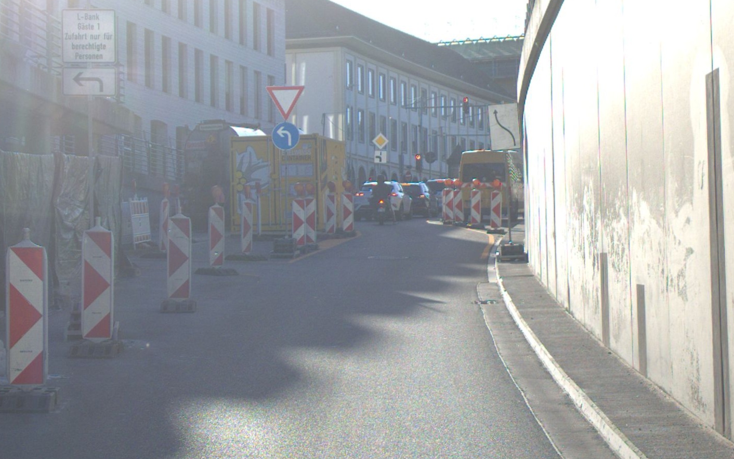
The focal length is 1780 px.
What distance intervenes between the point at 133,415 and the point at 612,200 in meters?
6.00

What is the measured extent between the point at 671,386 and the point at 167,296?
1267cm

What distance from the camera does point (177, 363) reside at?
16.2 metres

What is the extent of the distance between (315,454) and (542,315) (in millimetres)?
9835

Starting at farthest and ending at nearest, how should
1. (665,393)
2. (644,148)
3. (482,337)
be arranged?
(482,337), (644,148), (665,393)

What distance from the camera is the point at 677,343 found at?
1294 centimetres

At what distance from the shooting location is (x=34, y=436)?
37.8ft

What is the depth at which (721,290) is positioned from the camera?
11006 millimetres

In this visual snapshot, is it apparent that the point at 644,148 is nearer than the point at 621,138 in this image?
Yes

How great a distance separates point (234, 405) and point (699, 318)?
368 cm

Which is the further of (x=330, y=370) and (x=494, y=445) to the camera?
(x=330, y=370)

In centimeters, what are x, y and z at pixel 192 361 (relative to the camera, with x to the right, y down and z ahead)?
(-160, 121, 1633)

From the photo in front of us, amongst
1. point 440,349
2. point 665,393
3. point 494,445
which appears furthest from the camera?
point 440,349

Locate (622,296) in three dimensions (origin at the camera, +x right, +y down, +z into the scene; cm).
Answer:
(235, 61, 1641)

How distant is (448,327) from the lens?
66.1 ft

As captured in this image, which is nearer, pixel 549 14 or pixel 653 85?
pixel 653 85

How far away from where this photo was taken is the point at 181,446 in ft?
36.7

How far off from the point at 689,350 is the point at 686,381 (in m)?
0.24

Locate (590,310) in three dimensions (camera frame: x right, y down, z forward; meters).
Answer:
(2.44, 0.87, 19.53)

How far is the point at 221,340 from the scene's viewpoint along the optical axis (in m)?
18.4

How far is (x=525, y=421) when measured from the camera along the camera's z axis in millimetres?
12616

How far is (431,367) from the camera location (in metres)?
16.0

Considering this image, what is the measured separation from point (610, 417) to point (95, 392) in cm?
401
